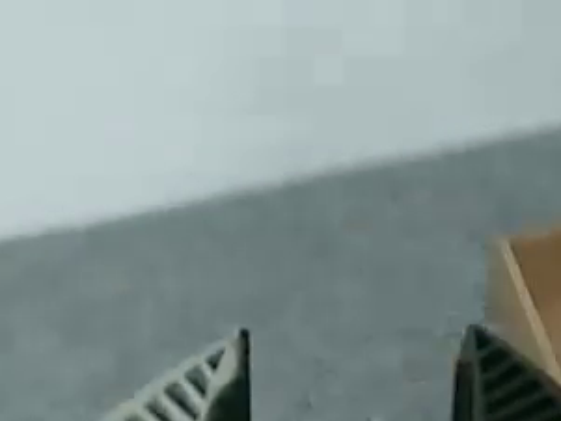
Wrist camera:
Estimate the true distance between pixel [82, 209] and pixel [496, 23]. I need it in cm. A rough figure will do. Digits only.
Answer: 30
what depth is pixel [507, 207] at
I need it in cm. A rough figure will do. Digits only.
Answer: 53
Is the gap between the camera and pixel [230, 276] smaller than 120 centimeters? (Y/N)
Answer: Y.
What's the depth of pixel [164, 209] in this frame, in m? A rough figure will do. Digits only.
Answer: 0.56
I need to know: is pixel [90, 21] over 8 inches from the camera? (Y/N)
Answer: Y.
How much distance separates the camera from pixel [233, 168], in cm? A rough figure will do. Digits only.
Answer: 58
